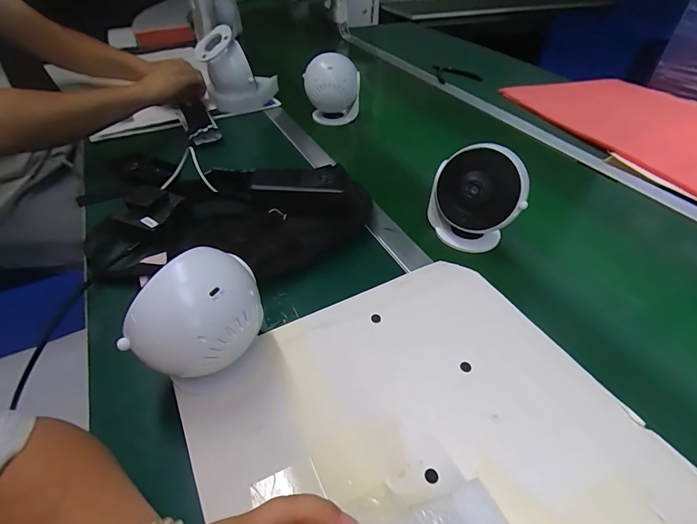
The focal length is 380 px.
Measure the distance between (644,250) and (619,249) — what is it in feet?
0.190

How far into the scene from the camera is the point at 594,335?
1.192 metres

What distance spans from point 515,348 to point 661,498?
147 mm

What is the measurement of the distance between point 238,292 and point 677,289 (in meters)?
1.238

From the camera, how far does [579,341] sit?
1.222 metres

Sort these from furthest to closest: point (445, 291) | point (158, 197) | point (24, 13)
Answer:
point (24, 13) > point (158, 197) > point (445, 291)

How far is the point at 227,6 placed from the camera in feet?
4.176

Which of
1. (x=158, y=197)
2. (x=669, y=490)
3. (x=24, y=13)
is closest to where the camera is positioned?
(x=669, y=490)

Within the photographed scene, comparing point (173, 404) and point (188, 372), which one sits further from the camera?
point (173, 404)

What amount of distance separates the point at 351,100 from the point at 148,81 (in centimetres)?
37.1

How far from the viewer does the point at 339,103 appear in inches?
30.34

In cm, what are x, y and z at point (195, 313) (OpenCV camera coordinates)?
(-11.4, 3.8, 28.2)

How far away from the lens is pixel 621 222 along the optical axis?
1.075 meters

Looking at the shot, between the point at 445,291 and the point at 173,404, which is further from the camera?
the point at 445,291

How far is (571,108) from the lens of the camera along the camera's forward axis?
2.980ft

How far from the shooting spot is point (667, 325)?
3.494 feet

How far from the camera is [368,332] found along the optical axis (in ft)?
1.302

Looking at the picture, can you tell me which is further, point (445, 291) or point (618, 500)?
point (445, 291)

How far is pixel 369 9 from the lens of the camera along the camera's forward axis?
173.4cm

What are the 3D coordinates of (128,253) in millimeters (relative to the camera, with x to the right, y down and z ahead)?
(-272, -10, 467)

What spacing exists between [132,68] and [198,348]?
2.734ft

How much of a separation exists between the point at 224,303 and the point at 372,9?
188.9 cm

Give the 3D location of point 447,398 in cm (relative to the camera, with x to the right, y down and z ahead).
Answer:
(9.1, 12.5, 34.9)
